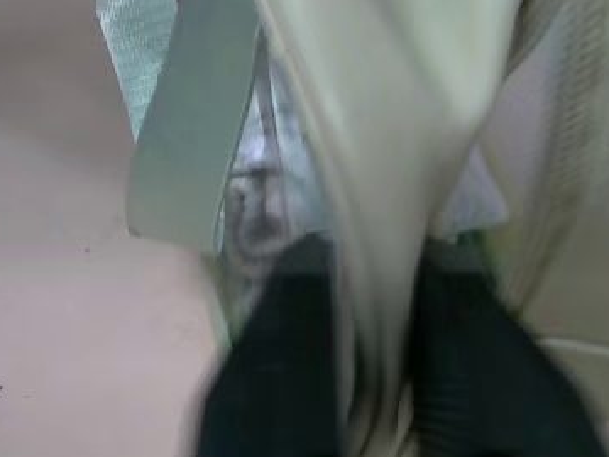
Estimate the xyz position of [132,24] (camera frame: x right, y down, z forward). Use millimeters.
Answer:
(-47, -56, 180)

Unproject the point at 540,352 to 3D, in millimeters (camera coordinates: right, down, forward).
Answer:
(24, 13, 69)

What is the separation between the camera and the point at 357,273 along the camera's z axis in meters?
0.074

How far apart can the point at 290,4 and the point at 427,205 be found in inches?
1.13

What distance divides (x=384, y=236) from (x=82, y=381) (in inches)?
5.71

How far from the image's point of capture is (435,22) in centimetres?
8.0

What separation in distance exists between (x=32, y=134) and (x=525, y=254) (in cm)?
19.7

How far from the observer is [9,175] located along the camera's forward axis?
22.8 centimetres

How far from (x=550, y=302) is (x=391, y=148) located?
42 mm

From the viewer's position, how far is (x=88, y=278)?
0.209 meters

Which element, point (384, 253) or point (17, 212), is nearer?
point (384, 253)

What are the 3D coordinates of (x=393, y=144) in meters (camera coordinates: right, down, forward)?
(0.010, -0.009, 0.074)

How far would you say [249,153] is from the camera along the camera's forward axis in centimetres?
12.9

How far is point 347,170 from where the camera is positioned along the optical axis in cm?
7.3

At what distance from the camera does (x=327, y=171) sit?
7.4cm

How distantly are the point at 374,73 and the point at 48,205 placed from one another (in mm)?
175

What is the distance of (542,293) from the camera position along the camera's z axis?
9.8 cm

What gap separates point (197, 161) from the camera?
14.3 cm

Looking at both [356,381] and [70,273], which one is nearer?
[356,381]

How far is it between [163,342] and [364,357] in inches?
5.26
